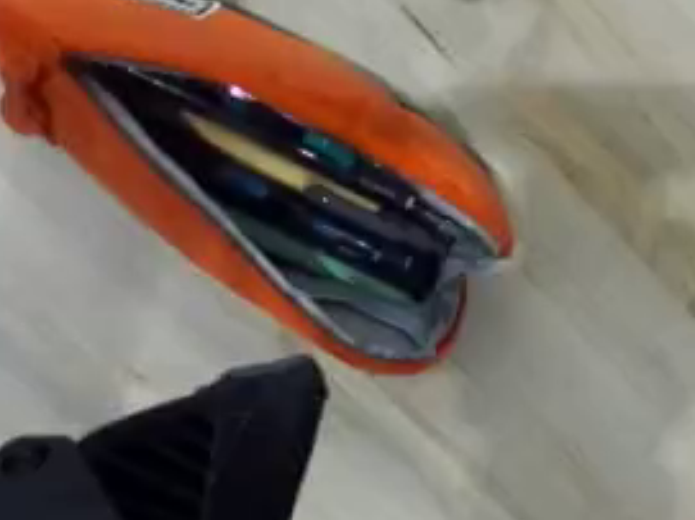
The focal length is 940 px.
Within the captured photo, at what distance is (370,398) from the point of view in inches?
18.22

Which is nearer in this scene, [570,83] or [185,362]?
[570,83]

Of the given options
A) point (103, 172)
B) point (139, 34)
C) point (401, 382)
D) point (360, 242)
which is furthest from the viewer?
point (401, 382)

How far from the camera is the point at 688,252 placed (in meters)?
0.436

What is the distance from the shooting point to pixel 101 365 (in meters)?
0.472

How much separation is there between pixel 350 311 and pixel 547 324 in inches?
4.24

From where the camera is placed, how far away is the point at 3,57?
1.229 ft

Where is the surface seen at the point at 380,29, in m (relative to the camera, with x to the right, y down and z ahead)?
(0.016, -0.104, 0.435)

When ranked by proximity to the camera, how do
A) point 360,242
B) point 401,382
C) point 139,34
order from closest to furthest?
1. point 139,34
2. point 360,242
3. point 401,382

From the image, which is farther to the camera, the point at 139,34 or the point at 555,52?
the point at 555,52

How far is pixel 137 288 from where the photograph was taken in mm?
464

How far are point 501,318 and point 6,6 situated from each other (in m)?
0.240

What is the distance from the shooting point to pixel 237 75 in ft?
1.150

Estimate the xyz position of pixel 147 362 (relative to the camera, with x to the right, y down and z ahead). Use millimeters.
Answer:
(-92, 49, 470)

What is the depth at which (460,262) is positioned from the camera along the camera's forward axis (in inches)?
16.07

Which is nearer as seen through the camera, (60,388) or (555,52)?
(555,52)

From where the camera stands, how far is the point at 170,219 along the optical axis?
38.0 cm

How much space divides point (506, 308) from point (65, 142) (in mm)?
203

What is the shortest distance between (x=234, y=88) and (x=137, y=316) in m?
0.156

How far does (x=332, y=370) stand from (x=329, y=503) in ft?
0.227

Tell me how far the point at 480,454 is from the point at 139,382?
0.167m

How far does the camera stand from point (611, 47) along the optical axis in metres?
0.426

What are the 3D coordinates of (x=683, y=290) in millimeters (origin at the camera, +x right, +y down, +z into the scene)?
(163, 14, 439)
